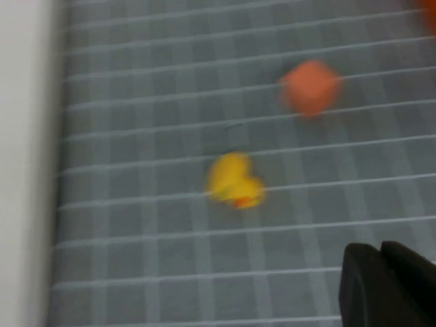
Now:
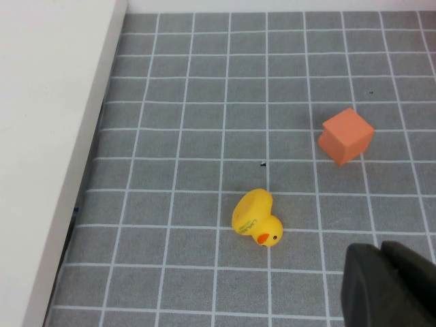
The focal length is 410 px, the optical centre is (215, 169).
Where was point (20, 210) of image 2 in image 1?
out of view
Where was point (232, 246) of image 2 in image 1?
[215, 210]
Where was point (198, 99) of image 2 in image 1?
[164, 65]
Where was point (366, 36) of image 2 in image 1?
out of view
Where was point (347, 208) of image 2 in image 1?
[321, 159]
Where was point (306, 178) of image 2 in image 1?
[279, 134]
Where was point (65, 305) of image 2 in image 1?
[62, 285]
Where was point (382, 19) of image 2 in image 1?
out of view
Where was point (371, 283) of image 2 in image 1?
on the gripper
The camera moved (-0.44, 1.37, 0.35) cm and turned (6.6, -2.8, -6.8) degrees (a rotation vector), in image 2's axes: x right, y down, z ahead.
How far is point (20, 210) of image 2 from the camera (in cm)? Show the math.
Match in image 1: out of view, so can't triangulate
Estimated depth ≈ 40.1 cm
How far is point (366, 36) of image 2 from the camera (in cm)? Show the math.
Match in image 1: out of view, so can't triangulate
Estimated depth ≈ 53.8 cm
